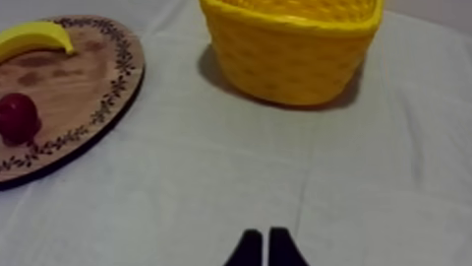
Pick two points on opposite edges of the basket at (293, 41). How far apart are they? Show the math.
True span ≈ 15.5 cm
Opposite edges: (210, 37), (374, 37)
Span in pixels = 374 - 210 = 164 px
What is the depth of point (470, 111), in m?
0.43
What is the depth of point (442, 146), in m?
0.38
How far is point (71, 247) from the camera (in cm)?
25.8
